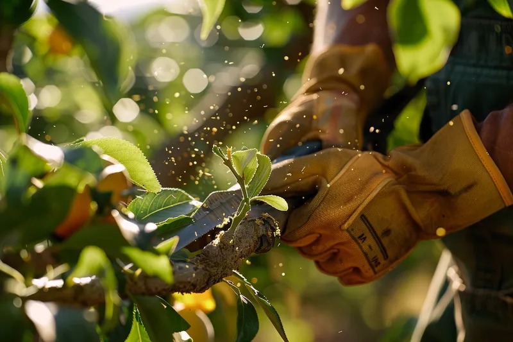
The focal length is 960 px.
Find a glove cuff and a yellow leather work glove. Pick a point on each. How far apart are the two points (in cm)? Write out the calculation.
Glove cuff: at (349, 73), depth ≈ 108.1 cm
Yellow leather work glove: at (331, 100), depth ≈ 102.4 cm
Difference in the image plane ≈ 4.2 cm
Depth difference = 108.1 − 102.4 = 5.7 cm
Distance = √(difference in the image plane² + depth difference²) = √(4.2² + 5.7²) = 7.1 cm
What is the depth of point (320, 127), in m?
0.981
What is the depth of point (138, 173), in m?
0.605
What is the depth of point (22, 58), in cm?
151.1
